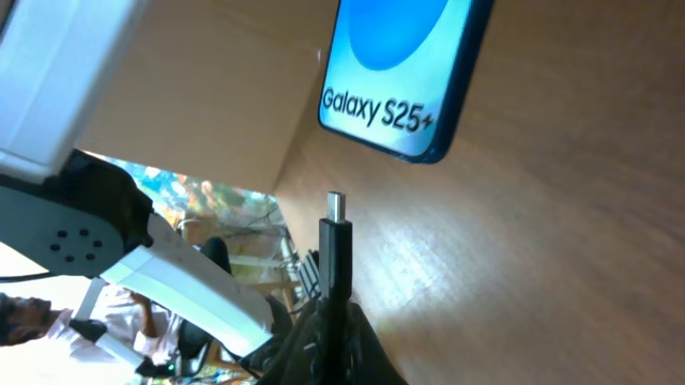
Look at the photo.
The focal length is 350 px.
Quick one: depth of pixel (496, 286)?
Approximately 13.5 inches.
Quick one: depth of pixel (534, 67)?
Approximately 14.1 inches.
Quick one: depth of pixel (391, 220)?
Approximately 19.9 inches.
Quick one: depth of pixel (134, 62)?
Approximately 28.5 inches.
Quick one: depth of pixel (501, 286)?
Approximately 13.3 inches.
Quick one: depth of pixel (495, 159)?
Approximately 14.8 inches.
